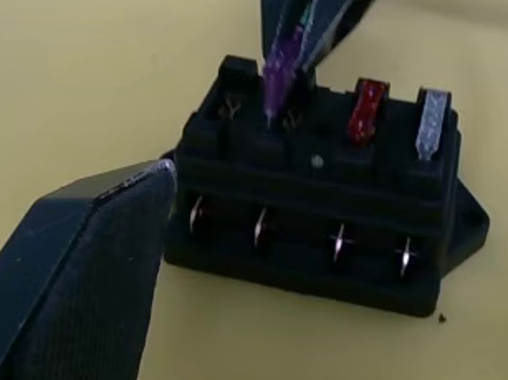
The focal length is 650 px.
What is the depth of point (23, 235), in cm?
7.0
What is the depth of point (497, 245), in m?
0.165
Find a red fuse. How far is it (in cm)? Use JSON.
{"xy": [371, 91], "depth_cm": 14.4}
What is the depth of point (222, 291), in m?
0.150
